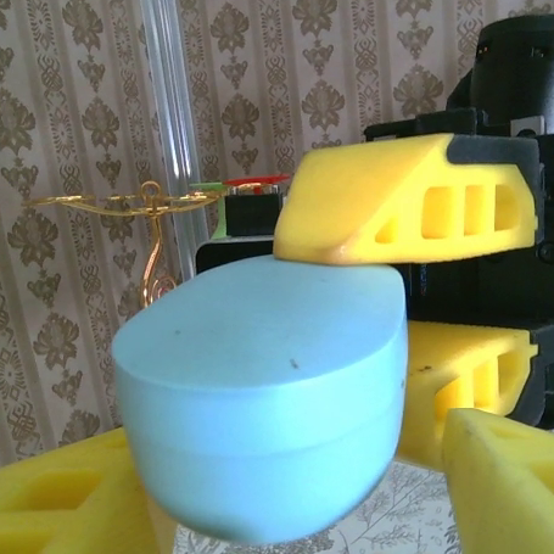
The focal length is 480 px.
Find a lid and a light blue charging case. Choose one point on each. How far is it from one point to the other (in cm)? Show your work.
Lid: pixel (264, 346), depth ≈ 5.5 cm
Light blue charging case: pixel (261, 374), depth ≈ 5.0 cm
Gap in the image plane ≈ 0.2 cm
Depth gap = 5.5 − 5.0 = 0.5 cm
Total distance = √(gap in the image plane² + depth gap²) = √(0.2² + 0.5²) = 0.5 cm
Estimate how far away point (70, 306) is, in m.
0.623
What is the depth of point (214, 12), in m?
0.746
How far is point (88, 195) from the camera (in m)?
0.652
